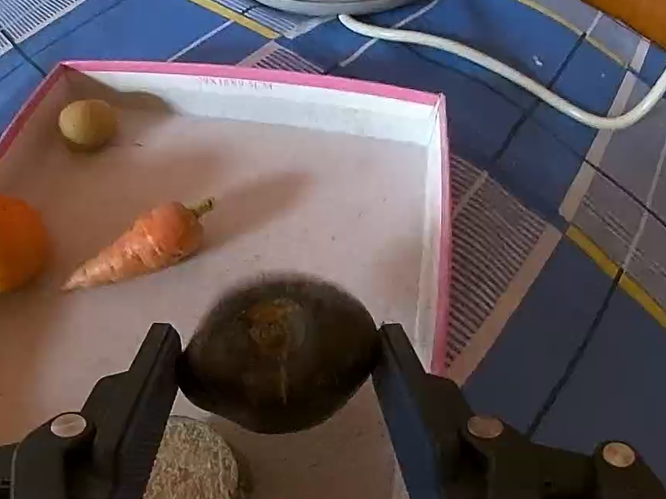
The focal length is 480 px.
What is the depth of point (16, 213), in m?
0.161
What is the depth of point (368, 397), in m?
0.143
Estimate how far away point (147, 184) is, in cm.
20.0
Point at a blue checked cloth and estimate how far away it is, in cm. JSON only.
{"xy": [656, 286], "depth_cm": 15.9}
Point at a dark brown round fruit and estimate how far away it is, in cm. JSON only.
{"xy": [283, 349], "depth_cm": 9.8}
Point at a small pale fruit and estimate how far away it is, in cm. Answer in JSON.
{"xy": [90, 123], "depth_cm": 20.0}
